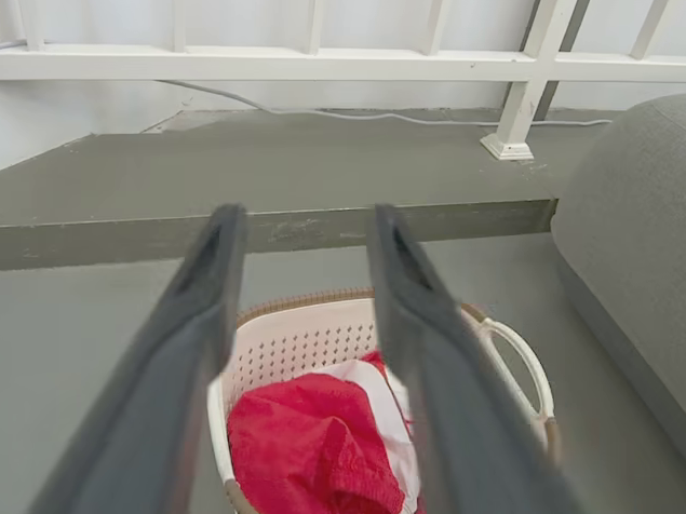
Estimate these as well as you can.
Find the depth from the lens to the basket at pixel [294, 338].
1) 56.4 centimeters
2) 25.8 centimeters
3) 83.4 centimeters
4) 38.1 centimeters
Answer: 1) 56.4 centimeters
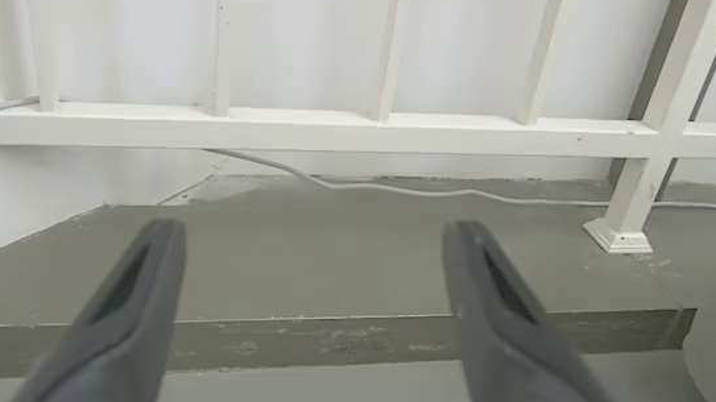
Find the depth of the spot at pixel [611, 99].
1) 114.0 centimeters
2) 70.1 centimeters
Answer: 1) 114.0 centimeters
